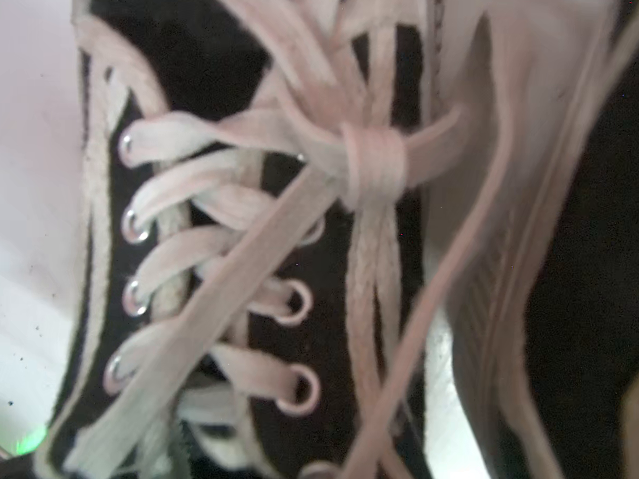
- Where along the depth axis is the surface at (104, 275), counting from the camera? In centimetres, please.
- 8.1 cm.
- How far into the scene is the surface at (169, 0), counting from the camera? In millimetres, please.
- 66 mm.
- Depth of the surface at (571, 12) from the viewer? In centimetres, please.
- 8.3 cm.
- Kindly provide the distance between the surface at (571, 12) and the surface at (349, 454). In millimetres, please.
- 105 mm.
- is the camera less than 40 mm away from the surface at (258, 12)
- No.
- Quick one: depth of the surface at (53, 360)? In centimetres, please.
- 19.7 cm.
